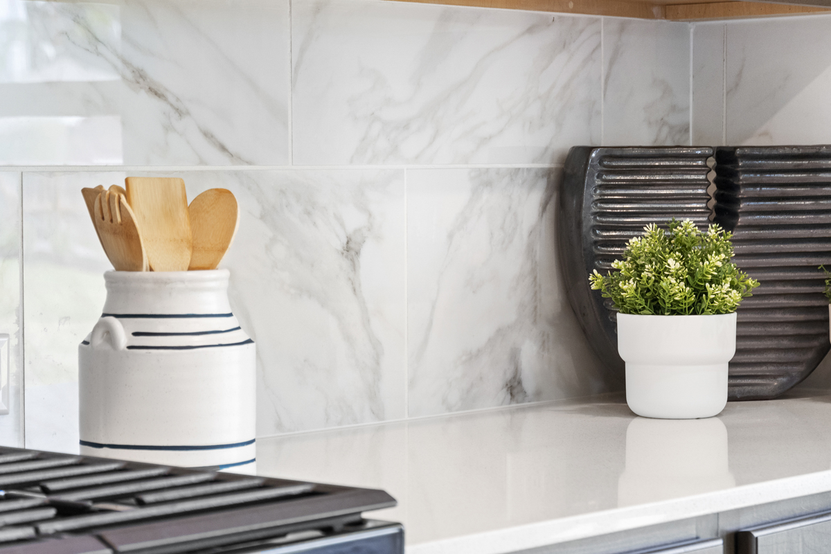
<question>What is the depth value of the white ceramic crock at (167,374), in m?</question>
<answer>1.51</answer>
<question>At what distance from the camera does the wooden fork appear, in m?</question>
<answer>1.54</answer>
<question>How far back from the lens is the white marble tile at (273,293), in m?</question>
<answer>1.87</answer>
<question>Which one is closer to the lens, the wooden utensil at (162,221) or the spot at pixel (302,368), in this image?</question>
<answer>wooden utensil at (162,221)</answer>
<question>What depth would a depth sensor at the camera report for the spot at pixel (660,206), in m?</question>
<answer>2.10</answer>
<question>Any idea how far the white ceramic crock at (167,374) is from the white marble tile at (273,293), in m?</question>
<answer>0.37</answer>
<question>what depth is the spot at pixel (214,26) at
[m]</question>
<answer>1.82</answer>
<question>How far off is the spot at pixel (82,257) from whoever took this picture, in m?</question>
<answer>1.74</answer>
